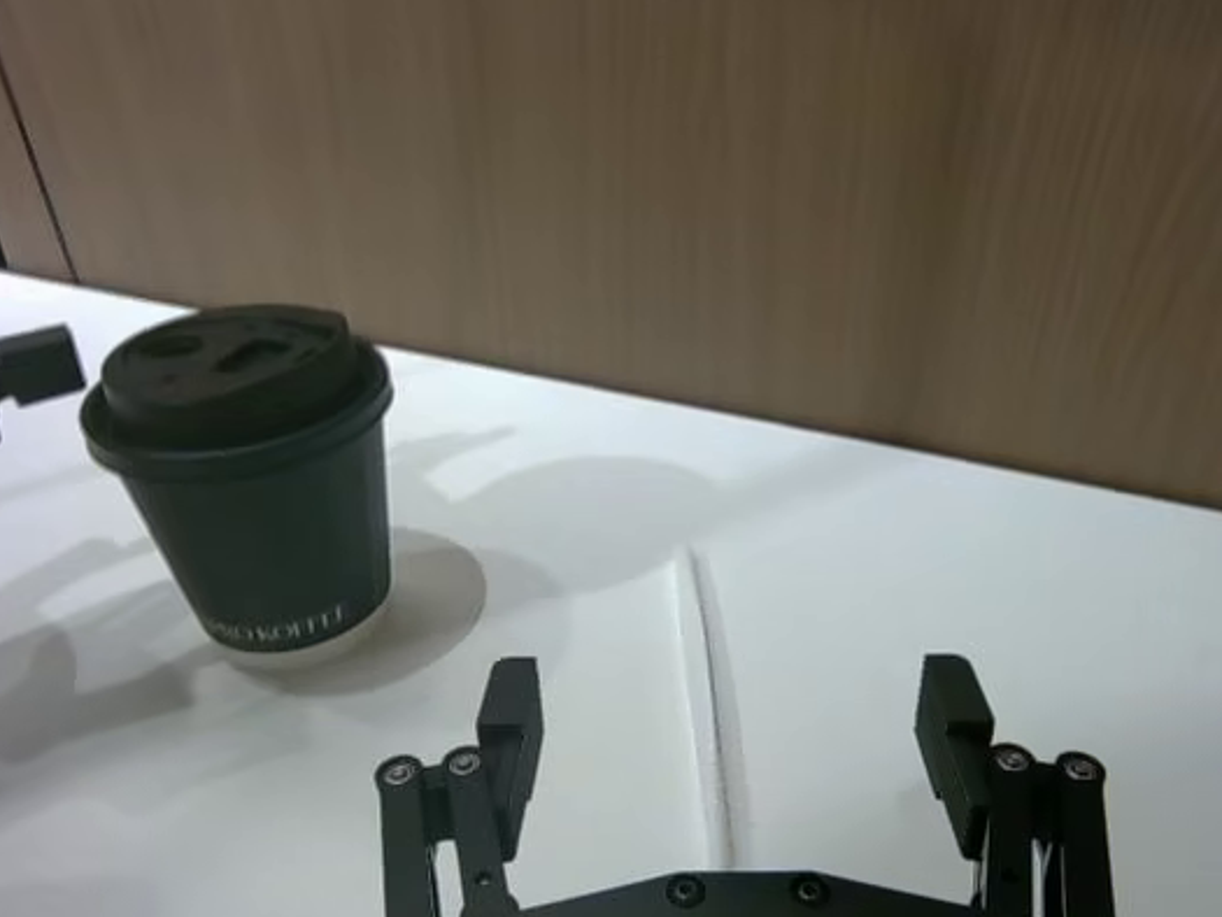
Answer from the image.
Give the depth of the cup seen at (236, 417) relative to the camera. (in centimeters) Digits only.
25.3
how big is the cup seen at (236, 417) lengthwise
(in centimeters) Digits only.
11.3
